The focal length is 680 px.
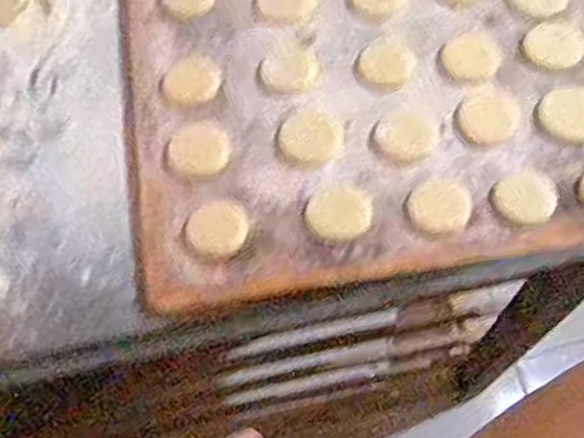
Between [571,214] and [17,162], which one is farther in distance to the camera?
[17,162]

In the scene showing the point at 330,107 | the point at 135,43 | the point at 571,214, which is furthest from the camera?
the point at 135,43

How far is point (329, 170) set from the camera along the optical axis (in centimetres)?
57.7

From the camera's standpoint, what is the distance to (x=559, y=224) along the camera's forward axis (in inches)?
21.36

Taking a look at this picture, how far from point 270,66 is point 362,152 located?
12.1 centimetres

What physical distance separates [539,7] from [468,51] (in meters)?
0.082

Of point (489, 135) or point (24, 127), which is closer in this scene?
point (489, 135)

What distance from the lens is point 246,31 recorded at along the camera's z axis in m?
0.643

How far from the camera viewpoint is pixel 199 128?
0.607 meters

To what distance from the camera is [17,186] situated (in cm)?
62.2

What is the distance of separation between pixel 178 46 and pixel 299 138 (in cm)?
15.3

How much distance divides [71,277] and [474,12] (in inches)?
16.93

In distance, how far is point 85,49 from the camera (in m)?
0.680

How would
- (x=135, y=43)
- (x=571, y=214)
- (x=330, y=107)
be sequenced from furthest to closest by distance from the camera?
(x=135, y=43), (x=330, y=107), (x=571, y=214)

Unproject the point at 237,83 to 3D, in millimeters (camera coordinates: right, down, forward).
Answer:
(-49, -121, 621)

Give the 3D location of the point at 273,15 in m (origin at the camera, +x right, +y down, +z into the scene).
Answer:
(-0.017, -0.191, 0.651)

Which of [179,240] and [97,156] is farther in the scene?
[97,156]

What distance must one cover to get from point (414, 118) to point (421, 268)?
5.34 inches

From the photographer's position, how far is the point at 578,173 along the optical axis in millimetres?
560

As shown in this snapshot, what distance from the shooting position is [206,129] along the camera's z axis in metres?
0.606

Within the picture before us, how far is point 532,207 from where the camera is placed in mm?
549

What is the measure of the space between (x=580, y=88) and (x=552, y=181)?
97 mm

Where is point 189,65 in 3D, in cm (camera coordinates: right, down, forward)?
(-9.2, -13.9, 63.5)
